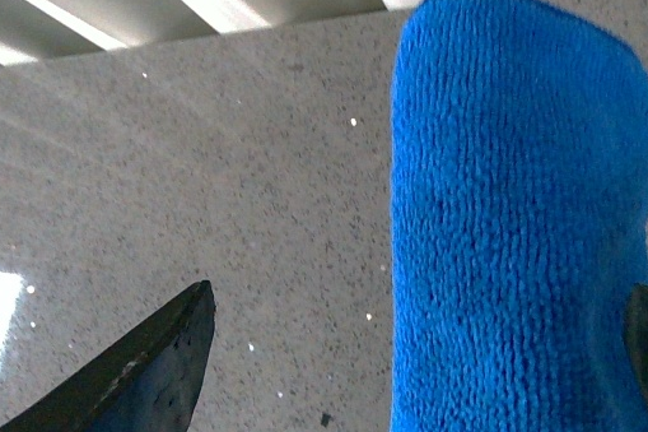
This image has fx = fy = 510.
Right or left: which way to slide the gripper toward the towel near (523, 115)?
Right.
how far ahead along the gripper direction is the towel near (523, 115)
1.3 in.
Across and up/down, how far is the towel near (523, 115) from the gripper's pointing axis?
1.1 in right, 1.1 in up.
